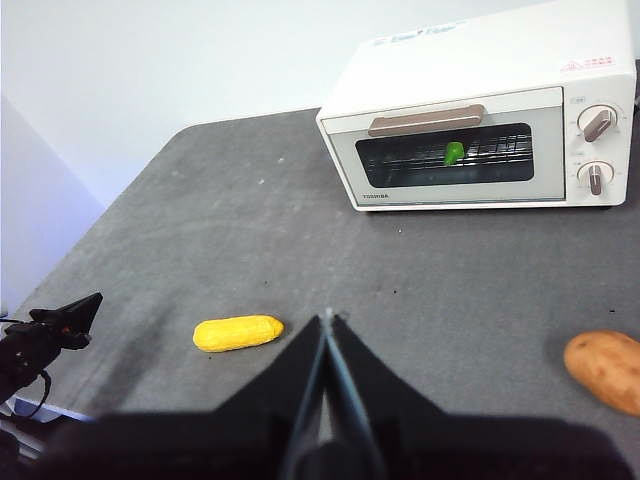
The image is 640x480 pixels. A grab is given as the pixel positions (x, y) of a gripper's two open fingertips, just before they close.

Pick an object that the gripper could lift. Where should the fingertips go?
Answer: [[243, 360], [276, 313]]

